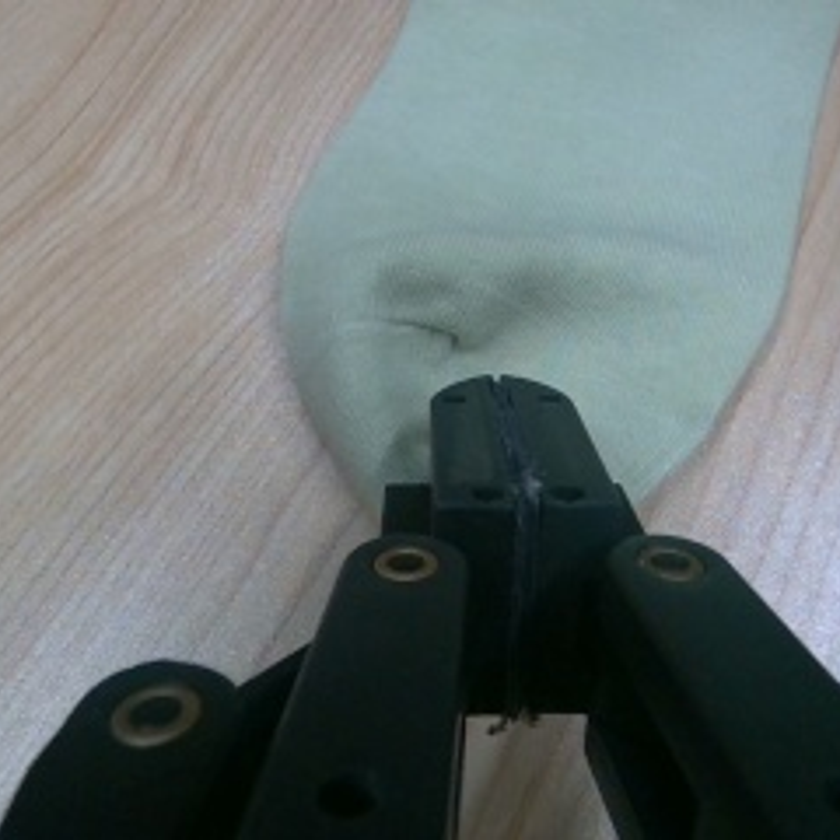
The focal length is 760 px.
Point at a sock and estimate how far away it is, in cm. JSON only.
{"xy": [544, 222], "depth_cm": 11.4}
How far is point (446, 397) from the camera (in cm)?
9.6
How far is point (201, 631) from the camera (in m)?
0.107
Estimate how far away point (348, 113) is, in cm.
14.1
